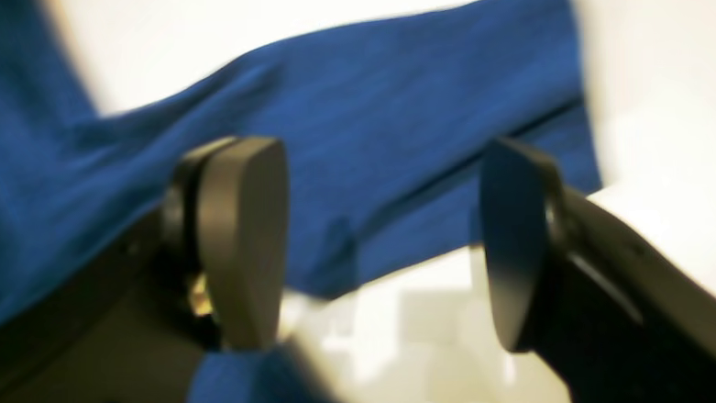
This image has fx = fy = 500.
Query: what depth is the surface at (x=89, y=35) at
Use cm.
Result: roughly 27.3 cm
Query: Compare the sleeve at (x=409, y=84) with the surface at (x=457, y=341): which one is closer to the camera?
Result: the surface at (x=457, y=341)
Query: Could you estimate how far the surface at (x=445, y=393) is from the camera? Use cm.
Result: roughly 16.8 cm
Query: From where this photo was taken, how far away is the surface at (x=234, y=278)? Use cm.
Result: roughly 8.5 cm
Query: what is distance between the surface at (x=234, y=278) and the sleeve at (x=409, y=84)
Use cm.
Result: roughly 13.4 cm
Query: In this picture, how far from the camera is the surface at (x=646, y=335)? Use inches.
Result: roughly 2.4 in
